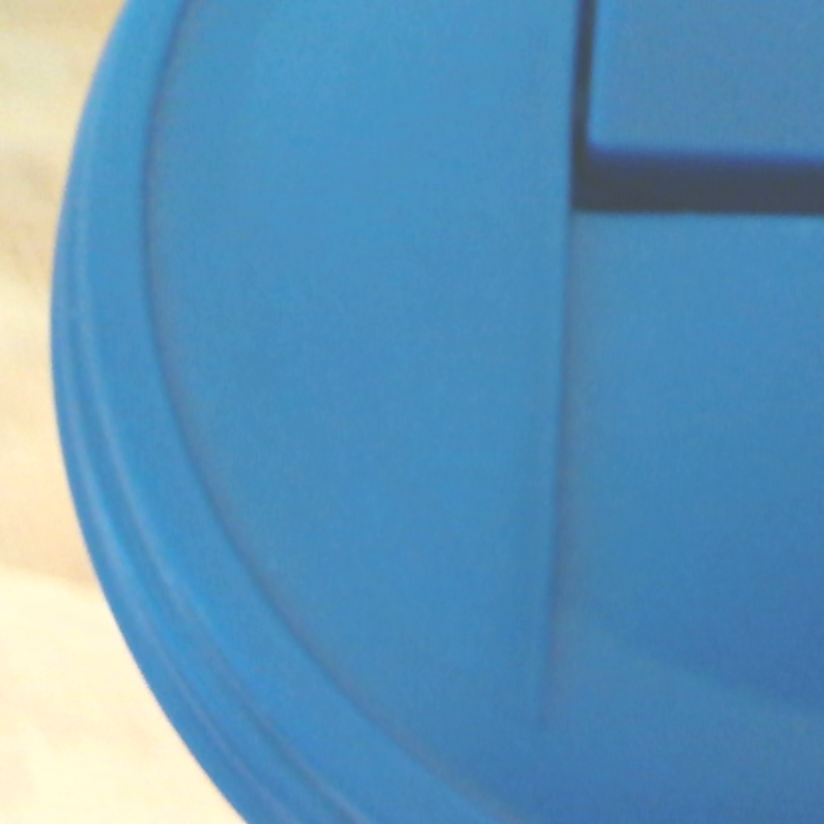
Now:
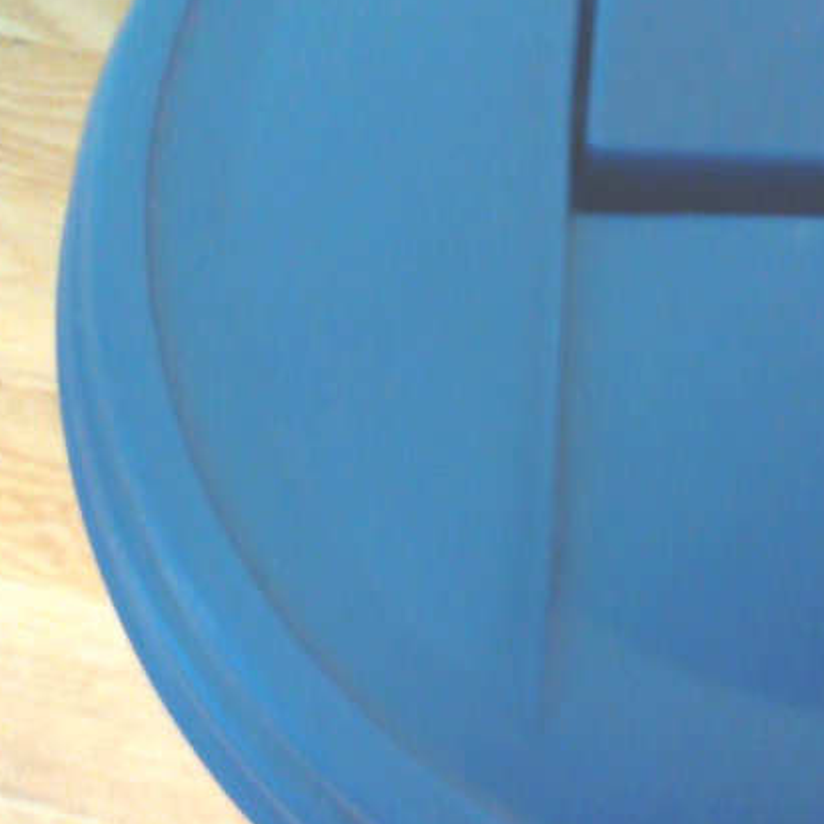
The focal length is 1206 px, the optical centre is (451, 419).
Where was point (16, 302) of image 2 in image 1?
out of view
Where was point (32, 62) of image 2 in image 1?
out of view
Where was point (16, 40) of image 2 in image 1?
out of view
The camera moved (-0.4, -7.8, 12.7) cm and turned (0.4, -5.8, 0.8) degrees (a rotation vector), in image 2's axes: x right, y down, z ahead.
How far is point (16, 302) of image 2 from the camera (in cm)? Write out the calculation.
Same point in image 1: out of view, so can't triangulate
Estimated depth ≈ 33.3 cm
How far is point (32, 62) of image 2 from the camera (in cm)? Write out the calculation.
Same point in image 1: out of view, so can't triangulate
Estimated depth ≈ 35.3 cm
